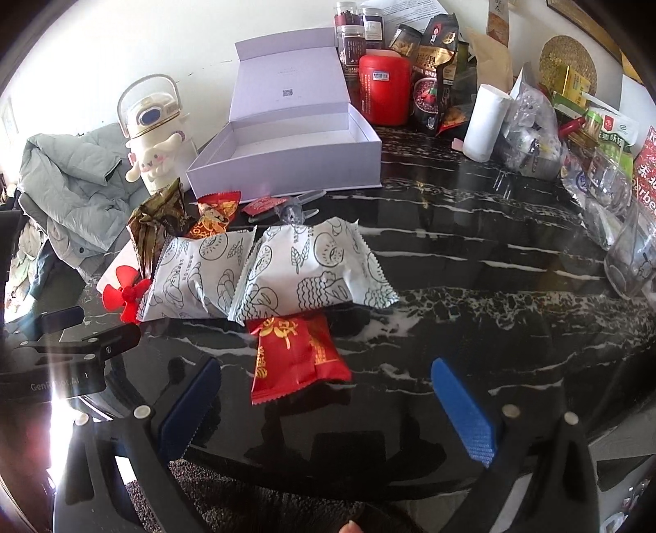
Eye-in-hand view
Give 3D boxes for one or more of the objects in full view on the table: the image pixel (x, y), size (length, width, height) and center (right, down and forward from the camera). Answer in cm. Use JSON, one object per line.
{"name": "red snack packet", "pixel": [294, 353], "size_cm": [5.6, 5.4, 3.5], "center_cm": [-2.0, 5.2, 14.3]}

